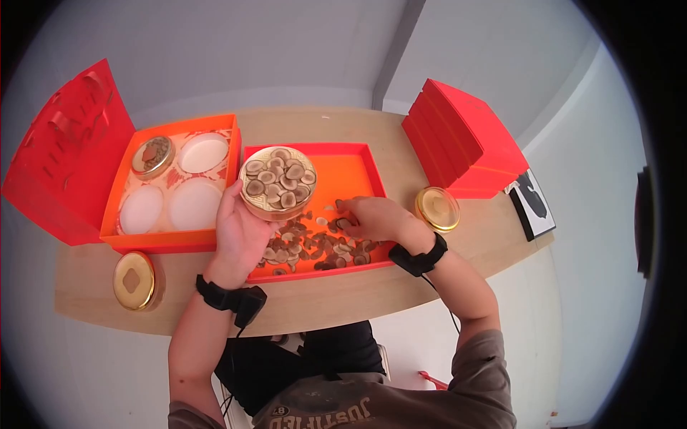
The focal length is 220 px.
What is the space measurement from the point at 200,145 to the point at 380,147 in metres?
0.469

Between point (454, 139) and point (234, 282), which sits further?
point (454, 139)

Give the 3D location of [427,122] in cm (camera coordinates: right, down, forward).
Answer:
(30.5, -27.9, 50.8)

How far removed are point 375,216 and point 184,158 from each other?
0.424 meters

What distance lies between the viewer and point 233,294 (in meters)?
0.286

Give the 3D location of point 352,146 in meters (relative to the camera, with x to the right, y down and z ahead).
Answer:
(0.081, -0.178, 0.486)

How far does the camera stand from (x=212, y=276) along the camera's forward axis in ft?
0.912

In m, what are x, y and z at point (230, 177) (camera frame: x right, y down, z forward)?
(-0.154, -0.081, 0.362)

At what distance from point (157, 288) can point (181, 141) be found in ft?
1.087

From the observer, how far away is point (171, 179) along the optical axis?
38.0 centimetres

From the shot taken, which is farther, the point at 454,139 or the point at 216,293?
the point at 454,139

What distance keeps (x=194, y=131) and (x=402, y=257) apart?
20.83 inches

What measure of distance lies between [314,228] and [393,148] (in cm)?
35.0

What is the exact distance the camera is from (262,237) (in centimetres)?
33.6

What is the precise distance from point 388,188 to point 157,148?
0.551 m

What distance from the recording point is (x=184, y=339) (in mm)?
257

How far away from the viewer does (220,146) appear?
1.440 ft

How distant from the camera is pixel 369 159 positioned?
49.1 centimetres

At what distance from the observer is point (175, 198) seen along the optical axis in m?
0.368

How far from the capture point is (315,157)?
0.467 meters
